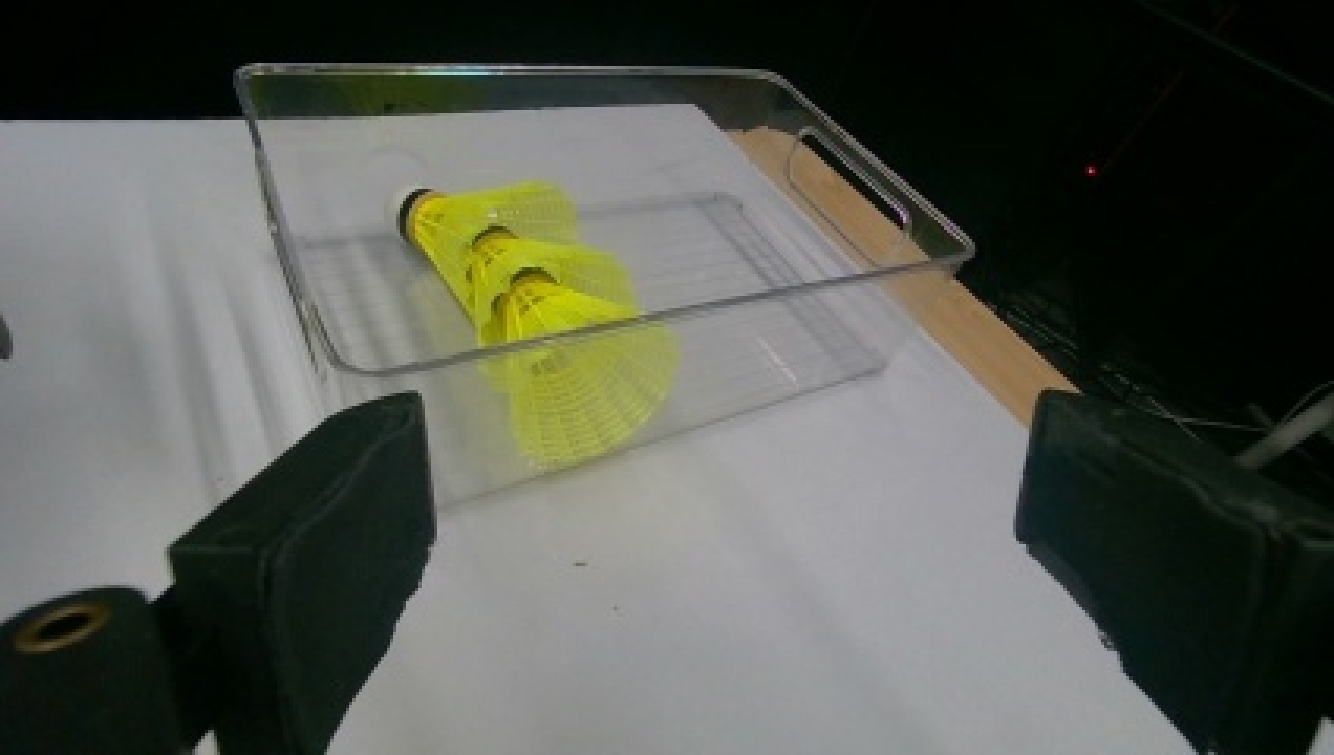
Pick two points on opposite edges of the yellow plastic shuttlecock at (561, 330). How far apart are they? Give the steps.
Real size ≈ 11.5 cm
Opposite edges: (483, 190), (624, 442)
Size in the image = √((624 − 483)² + (442 − 190)²) = 289 px
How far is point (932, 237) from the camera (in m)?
0.31
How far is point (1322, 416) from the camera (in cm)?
121.2
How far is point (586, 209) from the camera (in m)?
0.38
